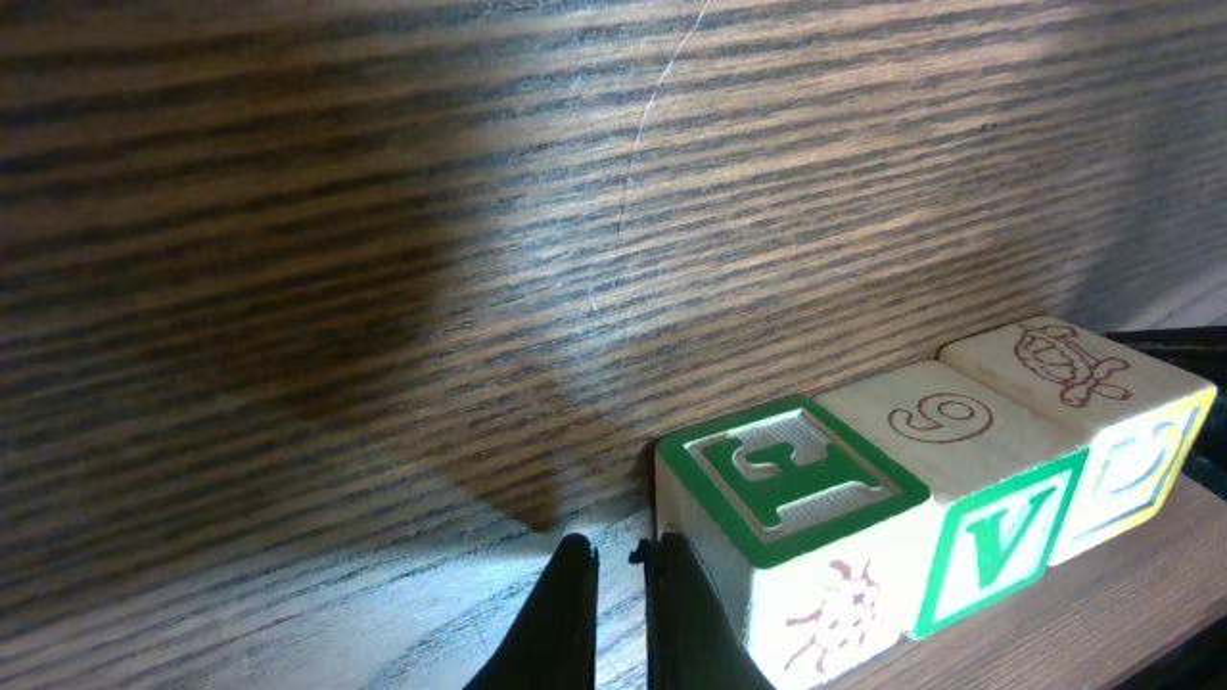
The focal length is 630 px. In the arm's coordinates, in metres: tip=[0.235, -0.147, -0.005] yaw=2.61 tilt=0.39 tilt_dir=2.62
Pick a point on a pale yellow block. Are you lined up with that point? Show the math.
Pale yellow block: pixel (1132, 403)
Where the gripper would land: (590, 530)
Gap right in the image ~ 0.087 m
Gap up in the image ~ 0.020 m
Image right, in the arm's axes = (cos(yaw), sin(yaw)) = (cos(2.61), sin(2.61)) = (-0.862, 0.507)
Image up, in the arm's axes = (-sin(yaw), cos(yaw)) = (-0.507, -0.862)
Move = gap right * image right + gap up * image up = 0.087 * (-0.862, 0.507) + 0.020 * (-0.507, -0.862) = (-0.085, 0.027) m
New position = tip + move = (0.235, -0.147) + (-0.085, 0.027) = (0.150, -0.120) m
Length of the move = sqrt((-0.085)**2 + 0.027**2) = 0.089 m
Lined up (within 0.02 m)? 0.089 >= 0.02, so no
